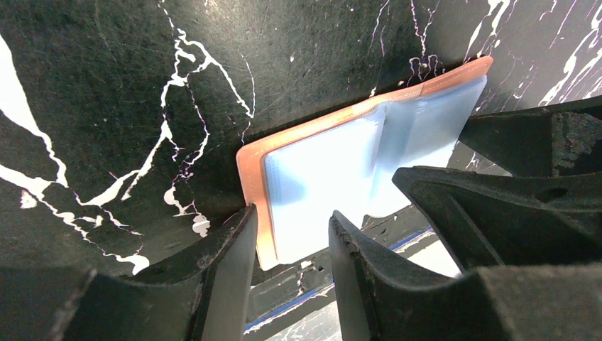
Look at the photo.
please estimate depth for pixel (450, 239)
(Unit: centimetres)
Depth: 15.4cm.
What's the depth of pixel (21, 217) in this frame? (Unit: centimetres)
Somewhere near 10.0cm.
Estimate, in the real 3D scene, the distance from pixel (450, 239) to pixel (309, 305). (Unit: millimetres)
Around 195mm, point to point.
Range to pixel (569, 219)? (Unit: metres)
Roughly 0.100m.
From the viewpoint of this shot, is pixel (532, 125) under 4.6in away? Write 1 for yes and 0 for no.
0
